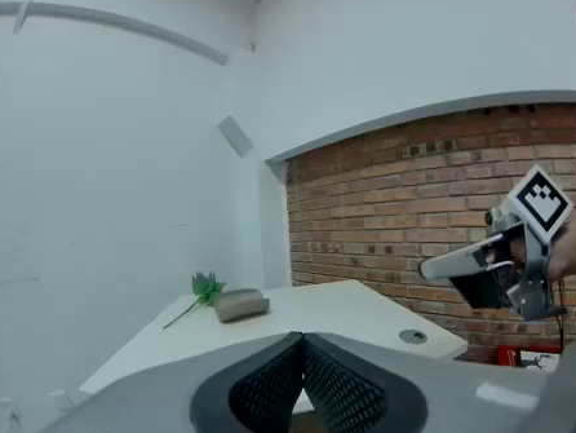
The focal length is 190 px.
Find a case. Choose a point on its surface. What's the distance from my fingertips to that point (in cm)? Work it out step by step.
Where the fingertips would meet: pixel (315, 329), depth ~ 11.0 cm
Case: pixel (240, 304), depth ~ 53.6 cm
Ahead = object depth - fingertip depth = 53.6 - 11.0 = 42.6 cm
Right of the fingertips ~ -18.6 cm
Down from the fingertips ~ 13.5 cm
Total distance = sqrt(ahead**2 + right**2 + down**2) = sqrt(42.6**2 + (-18.6)**2 + 13.5**2) = 48.4 cm
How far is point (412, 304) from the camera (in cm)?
74.2
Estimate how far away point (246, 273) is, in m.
1.11
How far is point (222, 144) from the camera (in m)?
0.99
